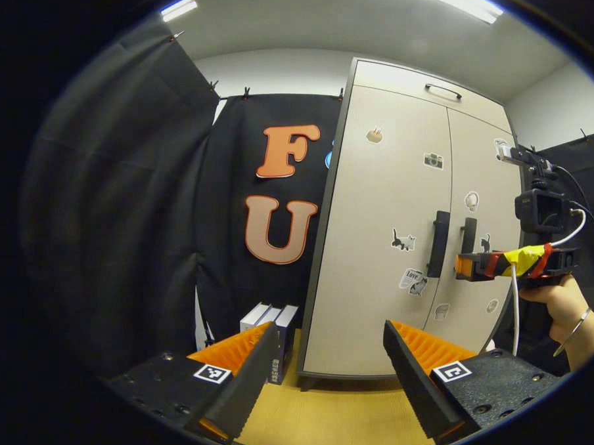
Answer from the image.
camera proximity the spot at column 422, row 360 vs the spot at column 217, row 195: spot at column 422, row 360
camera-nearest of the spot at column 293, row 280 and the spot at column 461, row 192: spot at column 461, row 192
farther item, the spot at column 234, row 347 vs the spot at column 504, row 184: spot at column 504, row 184
